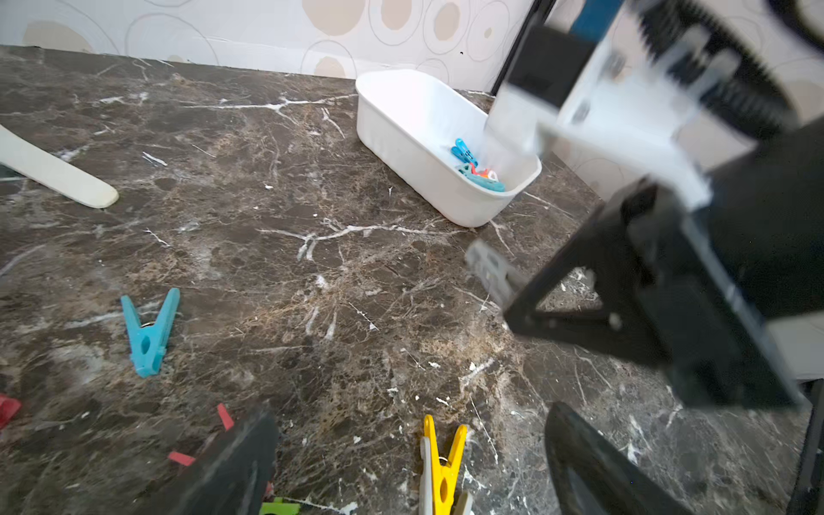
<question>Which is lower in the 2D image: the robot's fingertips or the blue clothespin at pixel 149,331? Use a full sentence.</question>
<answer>In the 2D image, the robot's fingertips appear lower than the blue clothespin at pixel 149,331.</answer>
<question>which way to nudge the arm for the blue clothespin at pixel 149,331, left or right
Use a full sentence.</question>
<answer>Relative to my fingers, the blue clothespin at pixel 149,331 is on my left.</answer>
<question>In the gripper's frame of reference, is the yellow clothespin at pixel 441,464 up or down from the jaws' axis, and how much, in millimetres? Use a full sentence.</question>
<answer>The TCP, moving up or down in gripper coordinates to center on the yellow clothespin at pixel 441,464, needs to go 125 millimetres down.</answer>
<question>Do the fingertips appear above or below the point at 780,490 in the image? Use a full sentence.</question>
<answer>The fingertips appear above the point at 780,490 in the image.</answer>
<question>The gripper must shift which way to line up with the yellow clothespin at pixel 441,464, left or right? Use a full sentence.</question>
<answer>To line up with the yellow clothespin at pixel 441,464, the gripper must shift right.</answer>
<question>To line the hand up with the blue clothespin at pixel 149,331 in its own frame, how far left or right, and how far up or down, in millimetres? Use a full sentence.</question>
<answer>The alignment correction needed for the blue clothespin at pixel 149,331 in the gripper's frame is 166 millimetres left and 36 millimetres down.</answer>
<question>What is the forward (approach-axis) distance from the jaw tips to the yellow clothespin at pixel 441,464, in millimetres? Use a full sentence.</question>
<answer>The forward distance from the fingertips along the gripper's axis to the yellow clothespin at pixel 441,464 is 57 millimetres.</answer>
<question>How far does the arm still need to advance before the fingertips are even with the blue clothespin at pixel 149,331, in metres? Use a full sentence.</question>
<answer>Along the gripper's pointing direction, the blue clothespin at pixel 149,331 lies ahead of the fingertips by 0.082 metres.</answer>
